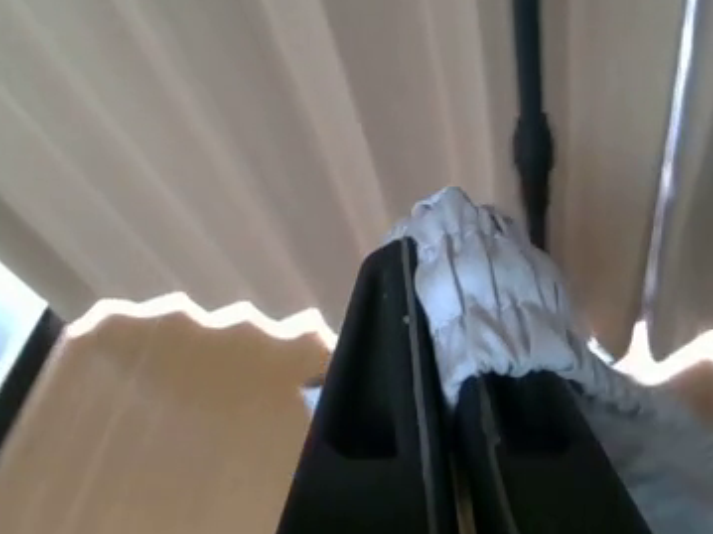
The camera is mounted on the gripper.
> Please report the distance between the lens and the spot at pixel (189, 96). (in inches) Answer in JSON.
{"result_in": 32.3}
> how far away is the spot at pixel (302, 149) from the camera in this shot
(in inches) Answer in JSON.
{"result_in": 33.5}
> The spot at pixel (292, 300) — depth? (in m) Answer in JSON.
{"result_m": 1.234}
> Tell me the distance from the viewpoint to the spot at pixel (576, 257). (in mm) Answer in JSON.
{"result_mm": 897}
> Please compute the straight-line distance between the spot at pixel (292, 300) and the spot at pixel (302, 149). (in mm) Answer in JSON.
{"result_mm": 442}
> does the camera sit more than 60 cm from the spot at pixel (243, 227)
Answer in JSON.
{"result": true}
